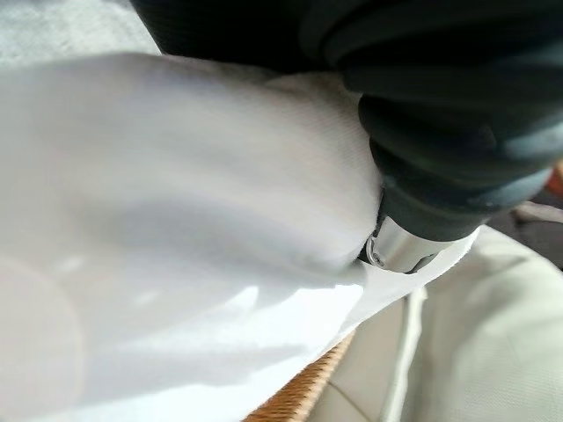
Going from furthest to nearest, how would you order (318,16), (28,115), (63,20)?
(63,20)
(28,115)
(318,16)

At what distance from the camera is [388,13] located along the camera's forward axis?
38mm

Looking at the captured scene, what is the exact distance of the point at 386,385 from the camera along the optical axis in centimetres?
30.3

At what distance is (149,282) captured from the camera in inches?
3.24

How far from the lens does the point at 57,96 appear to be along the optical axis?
0.232 ft

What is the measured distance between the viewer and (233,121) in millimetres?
66

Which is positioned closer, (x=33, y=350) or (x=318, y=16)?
(x=318, y=16)

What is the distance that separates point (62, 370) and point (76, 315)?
1.7 centimetres

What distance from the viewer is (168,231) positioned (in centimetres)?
8.0

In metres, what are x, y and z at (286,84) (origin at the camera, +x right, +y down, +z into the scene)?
(-0.001, -0.033, 0.064)

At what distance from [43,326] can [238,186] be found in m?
0.077

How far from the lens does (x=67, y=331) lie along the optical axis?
85mm

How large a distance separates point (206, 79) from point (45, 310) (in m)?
0.086

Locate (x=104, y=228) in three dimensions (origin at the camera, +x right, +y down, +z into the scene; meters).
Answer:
(-0.056, 0.001, 0.083)

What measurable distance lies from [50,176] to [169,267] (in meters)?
0.040

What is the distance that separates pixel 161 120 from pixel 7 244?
0.201 ft

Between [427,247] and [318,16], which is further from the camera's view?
[427,247]

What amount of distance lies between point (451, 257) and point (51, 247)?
12.8cm

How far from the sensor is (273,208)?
0.071m

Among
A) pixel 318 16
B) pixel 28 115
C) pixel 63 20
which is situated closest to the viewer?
pixel 318 16

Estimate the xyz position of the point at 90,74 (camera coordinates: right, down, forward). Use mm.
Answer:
(-50, -38, 69)

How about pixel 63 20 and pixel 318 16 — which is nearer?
pixel 318 16

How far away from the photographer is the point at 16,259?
83mm
